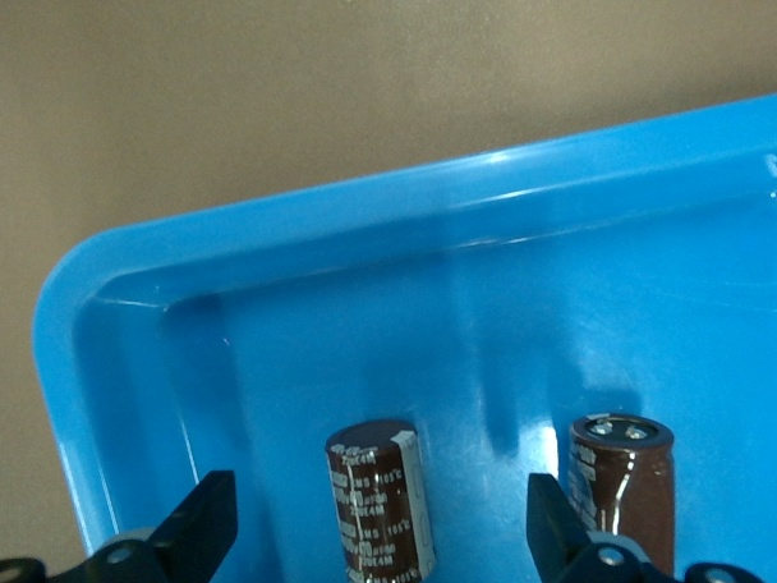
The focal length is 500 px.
Was the camera aimed too far right to have the brown capacitor near (620, 472) centred?
(a) yes (b) no
Answer: (b)
To extend this photo's scene beyond the brown capacitor near (620, 472), continuing away from the gripper, should I add canvas on the right or left edge?
(a) left (b) right
Answer: (b)
